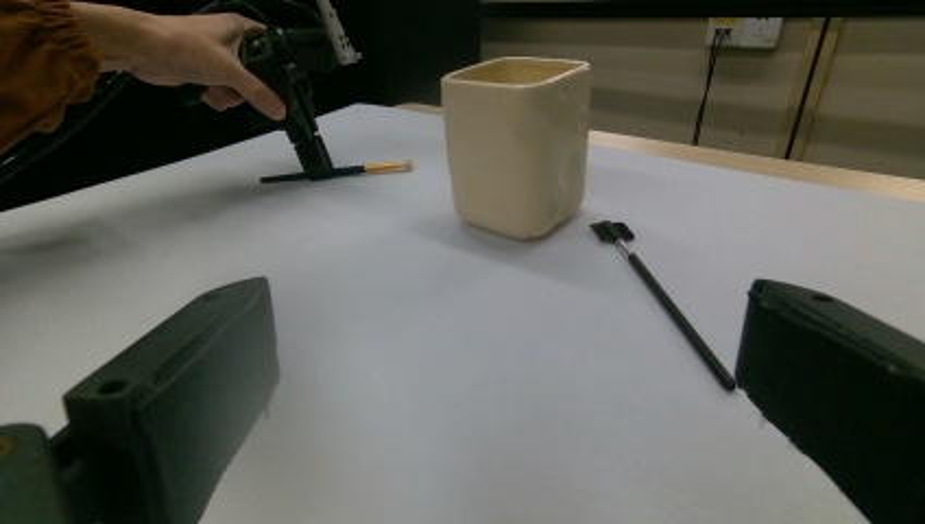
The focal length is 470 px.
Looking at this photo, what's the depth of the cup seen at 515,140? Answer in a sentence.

It's 29.9 centimeters away.

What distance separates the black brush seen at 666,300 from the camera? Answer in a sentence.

The camera is 26.9 centimeters from the black brush seen at 666,300.

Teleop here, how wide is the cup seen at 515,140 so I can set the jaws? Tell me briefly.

About 9.6 centimeters, judging by the image.

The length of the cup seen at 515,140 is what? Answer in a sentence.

I'd put the cup seen at 515,140 at 13.9 centimeters.

